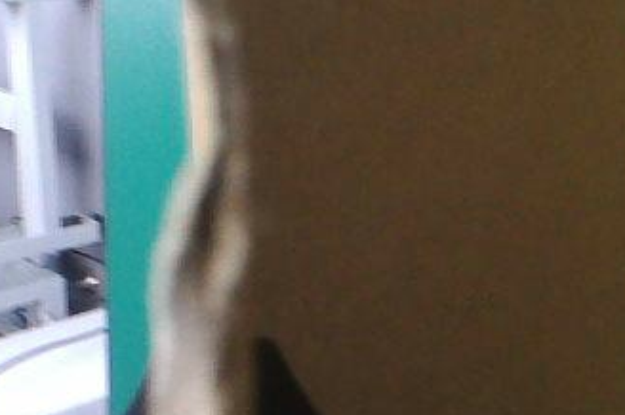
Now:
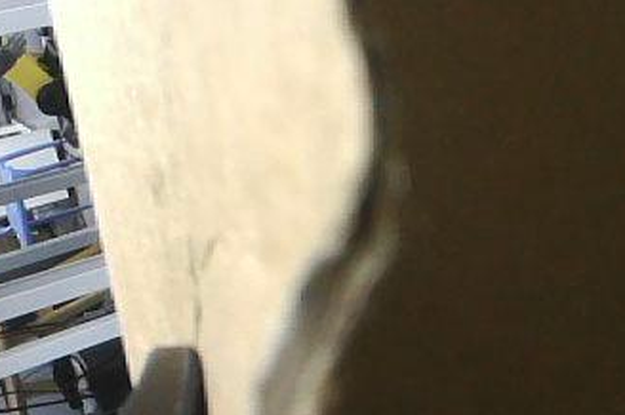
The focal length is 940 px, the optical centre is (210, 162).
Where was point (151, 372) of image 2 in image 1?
on the gripper
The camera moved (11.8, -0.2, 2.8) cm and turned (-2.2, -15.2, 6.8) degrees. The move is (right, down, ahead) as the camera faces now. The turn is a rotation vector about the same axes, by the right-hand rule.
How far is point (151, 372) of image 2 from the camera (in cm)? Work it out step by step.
Match in image 1: it moves with the camera, so can't triangulate
Depth ≈ 10.6 cm
